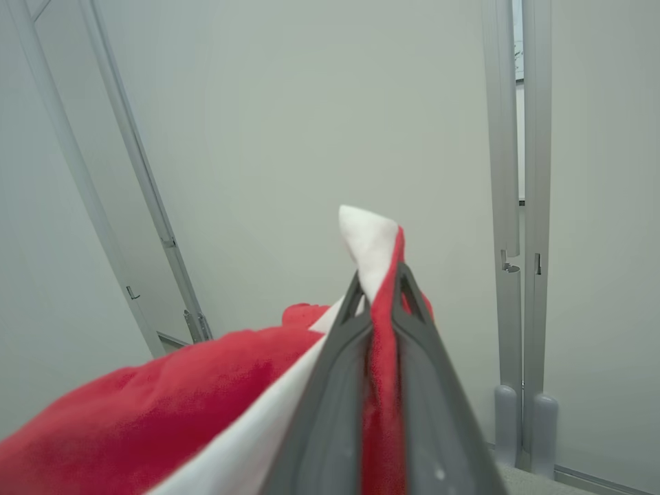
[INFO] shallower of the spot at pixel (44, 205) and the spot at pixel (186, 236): spot at pixel (44, 205)
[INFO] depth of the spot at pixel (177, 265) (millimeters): 1128
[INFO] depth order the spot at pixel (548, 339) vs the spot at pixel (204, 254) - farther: spot at pixel (204, 254)
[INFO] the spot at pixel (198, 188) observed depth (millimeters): 900
